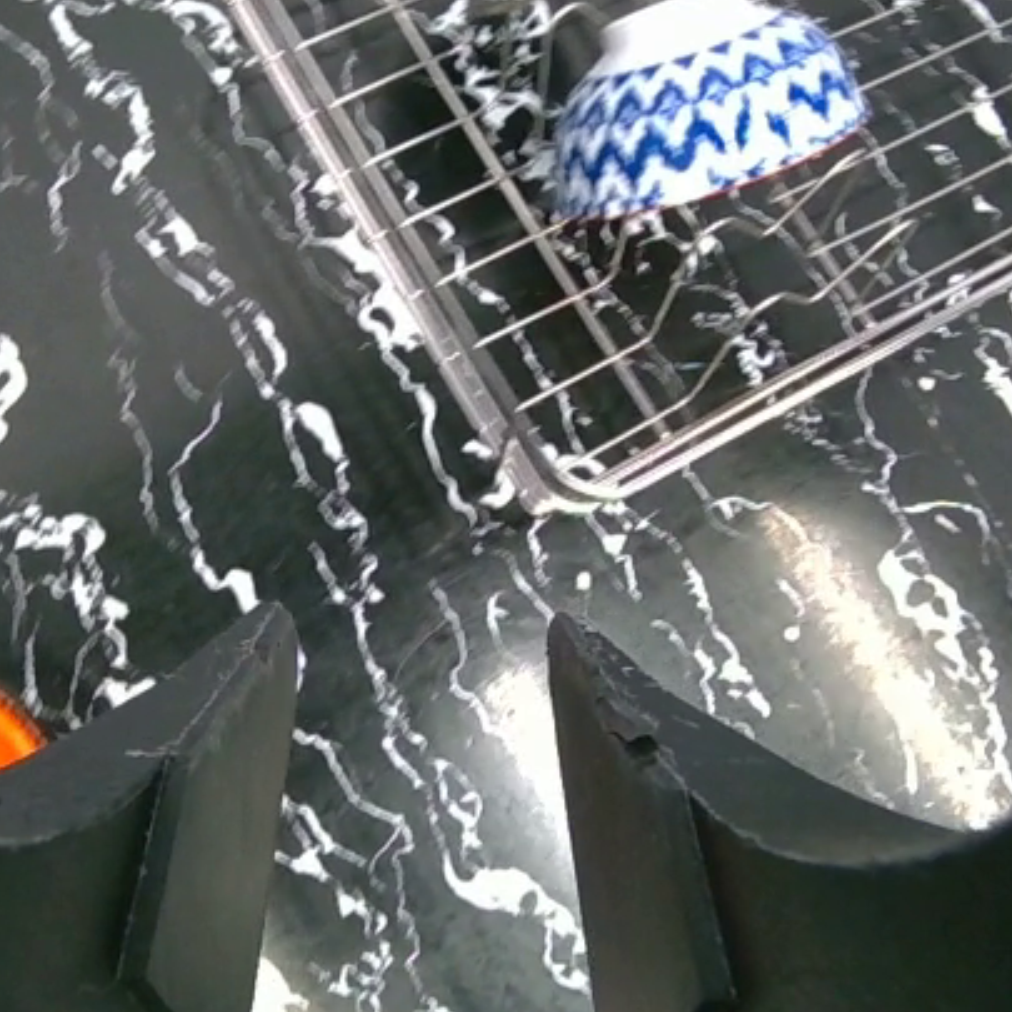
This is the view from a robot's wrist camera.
If a hook dragged the round ceramic bowl near (715, 88) horizontally until it reached the nearer side edge of the picture, would it move right or left? right
From which side should air be blown at the round ceramic bowl near (715, 88) to move it toward the photo's middle, left or right? right
